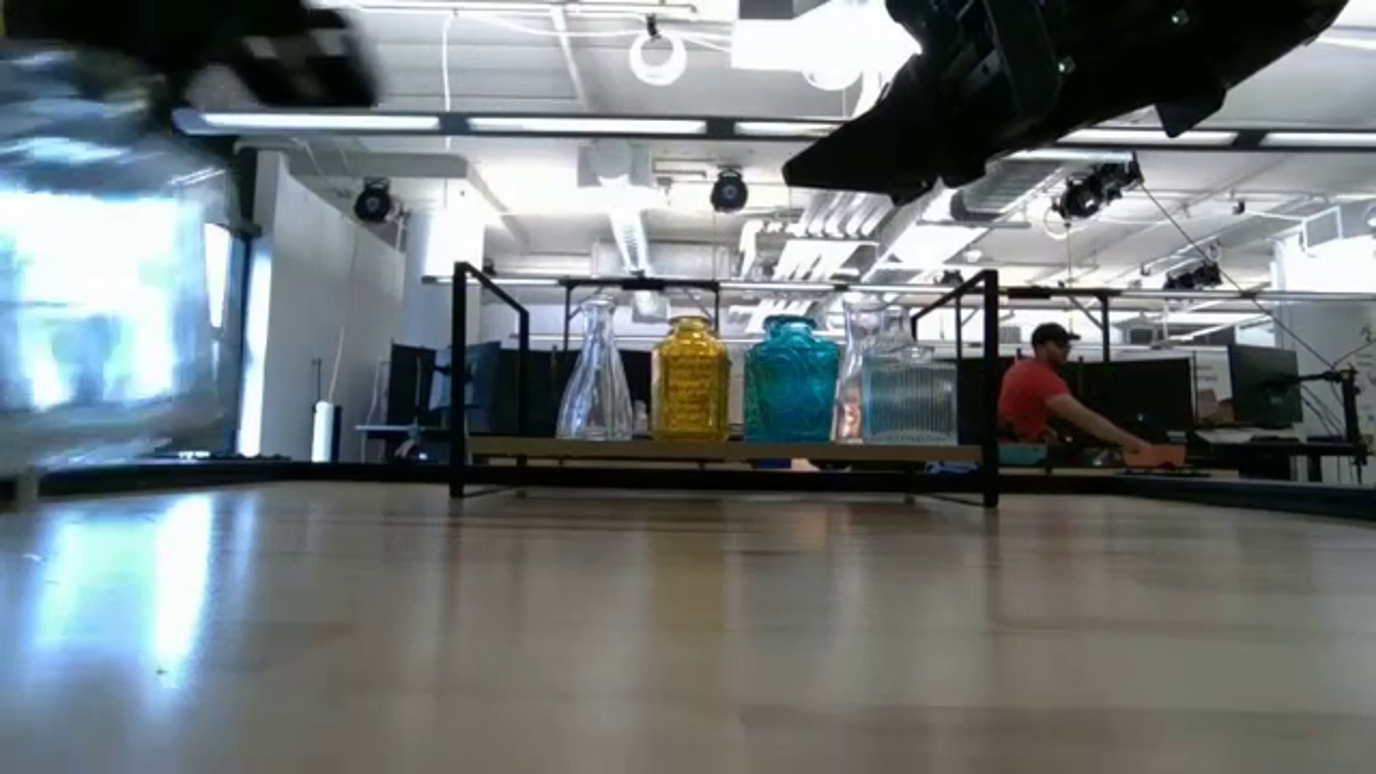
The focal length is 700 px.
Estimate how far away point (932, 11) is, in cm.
35.7
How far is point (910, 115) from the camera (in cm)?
35.0
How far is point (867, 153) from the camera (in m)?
0.353
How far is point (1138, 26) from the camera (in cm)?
33.6
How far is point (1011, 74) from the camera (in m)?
0.273
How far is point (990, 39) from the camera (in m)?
0.277
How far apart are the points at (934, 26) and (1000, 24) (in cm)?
10.4
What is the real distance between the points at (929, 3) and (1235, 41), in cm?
15.4
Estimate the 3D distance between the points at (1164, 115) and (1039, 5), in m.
0.157
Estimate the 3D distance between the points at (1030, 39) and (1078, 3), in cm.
14.1
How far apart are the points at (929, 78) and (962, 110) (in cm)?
2.2
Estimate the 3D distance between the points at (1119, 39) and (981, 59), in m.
0.083
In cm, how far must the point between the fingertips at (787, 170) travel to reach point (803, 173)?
0.9
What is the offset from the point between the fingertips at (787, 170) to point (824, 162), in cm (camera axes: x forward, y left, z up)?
-0.9, -1.7, 0.2
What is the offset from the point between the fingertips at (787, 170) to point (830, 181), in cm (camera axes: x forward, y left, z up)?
-0.1, -2.2, -0.6
